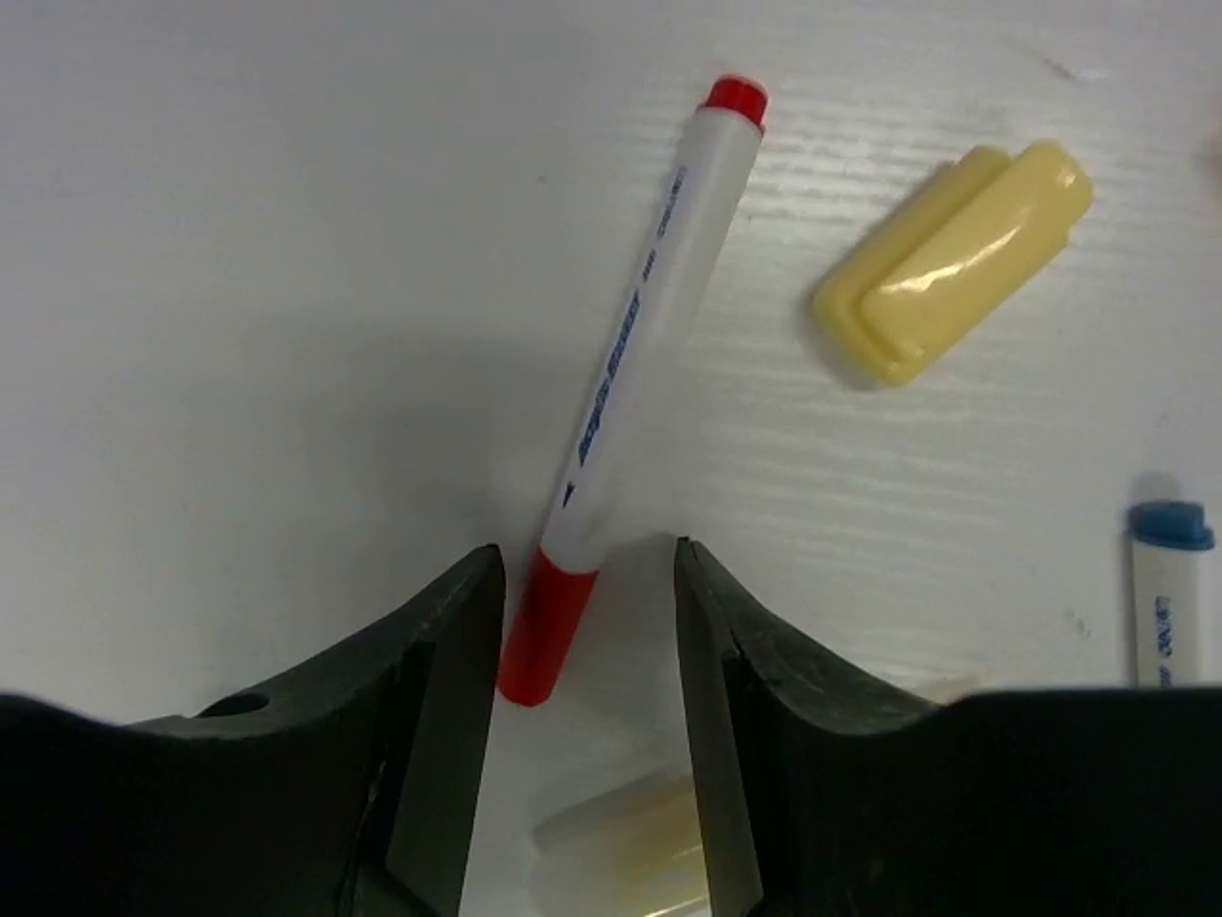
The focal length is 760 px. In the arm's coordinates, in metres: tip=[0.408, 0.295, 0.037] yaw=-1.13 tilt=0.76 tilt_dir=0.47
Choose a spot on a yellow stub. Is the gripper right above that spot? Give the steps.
Yellow stub: at (995, 214)
Spot straight below the gripper: (588, 560)
Gap right in the picture ≈ 0.071 m
Gap up in the picture ≈ 0.063 m
Picture right, in the arm's axes = (cos(yaw), sin(yaw)) = (cos(-1.13), sin(-1.13)) = (0.427, -0.904)
Picture up, in the arm's axes = (-sin(yaw), cos(yaw)) = (0.904, 0.427)
Move = gap right × picture right + gap up × picture up = 0.071 × (0.427, -0.904) + 0.063 × (0.904, 0.427) = (0.087, -0.037) m
Target = tip + move = (0.408, 0.295) + (0.087, -0.037) = (0.495, 0.258) m
Length of the move = √(0.087² + (-0.037)²) = 0.095 m
Lined up (within 0.02 m)? 0.095 ≥ 0.02, so no
